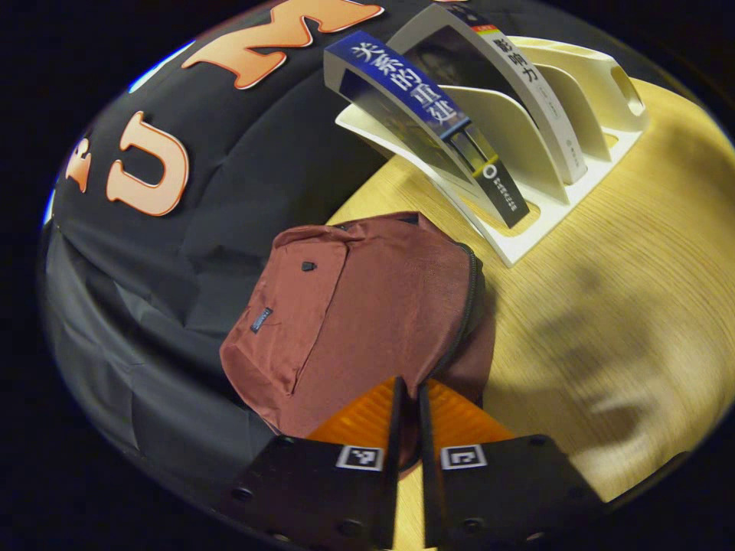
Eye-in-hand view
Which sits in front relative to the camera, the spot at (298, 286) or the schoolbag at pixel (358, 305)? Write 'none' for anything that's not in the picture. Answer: the schoolbag at pixel (358, 305)
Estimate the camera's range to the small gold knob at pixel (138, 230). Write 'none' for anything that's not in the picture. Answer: none
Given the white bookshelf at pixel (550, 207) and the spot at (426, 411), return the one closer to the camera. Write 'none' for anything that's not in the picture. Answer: the spot at (426, 411)
